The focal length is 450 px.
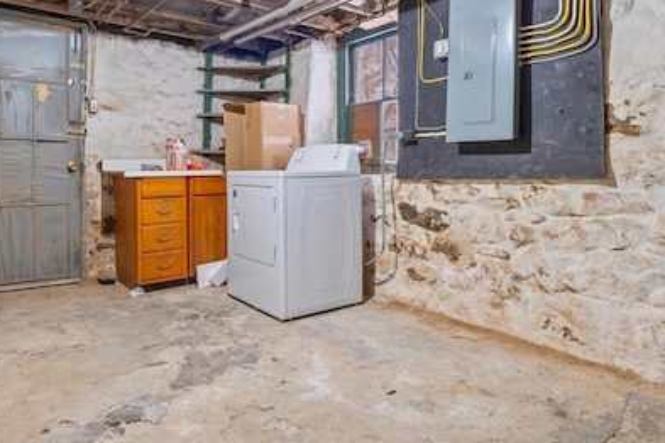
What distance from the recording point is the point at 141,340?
2.41 m

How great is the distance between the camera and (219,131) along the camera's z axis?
14.2 feet

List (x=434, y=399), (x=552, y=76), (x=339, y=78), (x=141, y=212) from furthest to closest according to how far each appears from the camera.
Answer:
(x=339, y=78), (x=141, y=212), (x=552, y=76), (x=434, y=399)

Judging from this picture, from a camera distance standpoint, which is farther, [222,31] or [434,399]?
[222,31]

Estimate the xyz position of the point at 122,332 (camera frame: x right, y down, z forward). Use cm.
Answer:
(-119, 61, 253)

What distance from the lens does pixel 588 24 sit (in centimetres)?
213

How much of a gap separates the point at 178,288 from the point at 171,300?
330 millimetres

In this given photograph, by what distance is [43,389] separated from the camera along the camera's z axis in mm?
1845

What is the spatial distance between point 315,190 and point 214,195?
1.21 meters

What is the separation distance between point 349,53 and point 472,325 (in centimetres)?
243

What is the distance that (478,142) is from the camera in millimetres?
2594

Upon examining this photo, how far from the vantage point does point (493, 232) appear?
2603 mm

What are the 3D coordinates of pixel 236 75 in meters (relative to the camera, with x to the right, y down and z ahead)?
(-0.99, -1.48, 4.34)

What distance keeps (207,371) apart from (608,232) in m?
1.92

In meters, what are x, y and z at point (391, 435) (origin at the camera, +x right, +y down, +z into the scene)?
(0.19, 0.71, 1.66)

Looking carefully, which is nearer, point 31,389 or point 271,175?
point 31,389

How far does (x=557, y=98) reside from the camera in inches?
89.8

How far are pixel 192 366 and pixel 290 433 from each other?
70 centimetres

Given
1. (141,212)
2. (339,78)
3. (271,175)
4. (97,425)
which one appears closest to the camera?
(97,425)

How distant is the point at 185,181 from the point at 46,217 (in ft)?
3.80

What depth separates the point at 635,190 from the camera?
83.6 inches

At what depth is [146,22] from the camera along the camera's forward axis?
3589 mm
